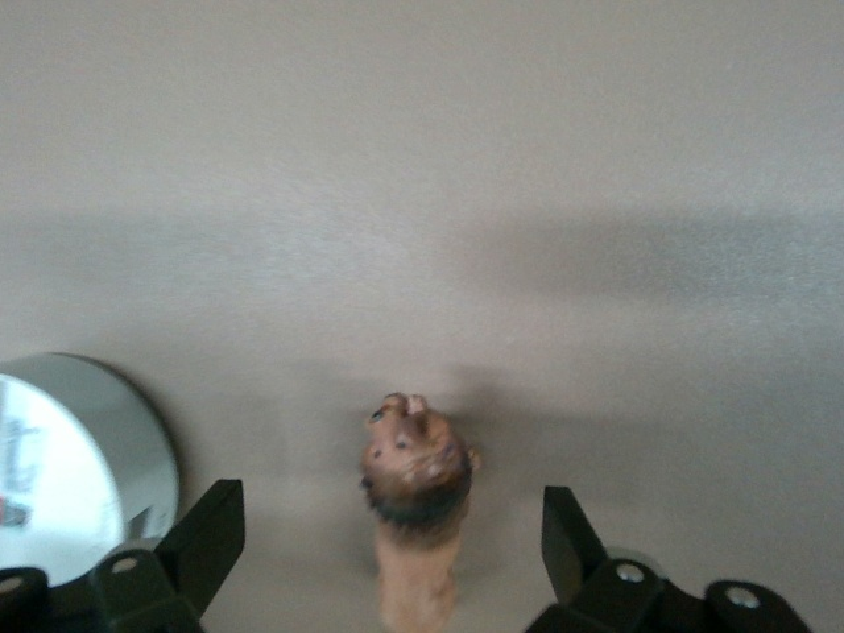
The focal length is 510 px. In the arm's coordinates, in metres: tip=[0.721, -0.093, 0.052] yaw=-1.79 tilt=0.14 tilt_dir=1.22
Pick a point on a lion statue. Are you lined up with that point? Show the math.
Lion statue: pixel (417, 508)
Where the gripper would land: (394, 515)
Offset right in the picture ≈ 0.011 m
Offset up in the picture ≈ 0.012 m
Picture right, in the arm's axes = (cos(yaw), sin(yaw)) = (cos(-1.79), sin(-1.79)) = (-0.217, -0.976)
Picture up, in the arm's axes = (-sin(yaw), cos(yaw)) = (0.976, -0.217)
Move = offset right × picture right + offset up × picture up = 0.011 × (-0.217, -0.976) + 0.012 × (0.976, -0.217) = (0.009, -0.013) m
Goal = tip + move = (0.721, -0.093) + (0.009, -0.013) = (0.730, -0.106) m
Distance to move = √(0.009² + (-0.013)²) = 0.016 m
Lined up (within 0.02 m)? 0.016 < 0.02, so yes
